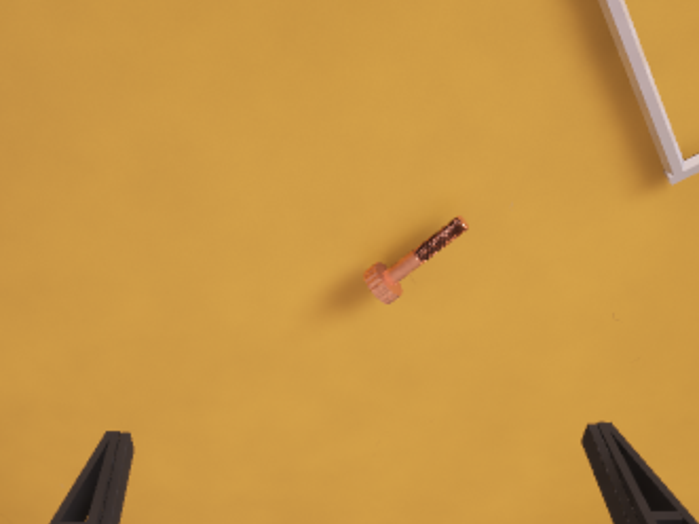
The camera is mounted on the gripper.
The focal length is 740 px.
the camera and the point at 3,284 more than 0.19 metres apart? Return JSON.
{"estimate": true}
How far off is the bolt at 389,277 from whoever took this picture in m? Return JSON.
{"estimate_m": 0.251}
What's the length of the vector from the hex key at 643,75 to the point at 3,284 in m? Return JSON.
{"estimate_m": 0.218}
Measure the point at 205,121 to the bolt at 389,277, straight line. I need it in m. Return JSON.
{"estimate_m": 0.080}
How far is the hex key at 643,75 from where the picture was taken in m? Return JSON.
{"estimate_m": 0.220}
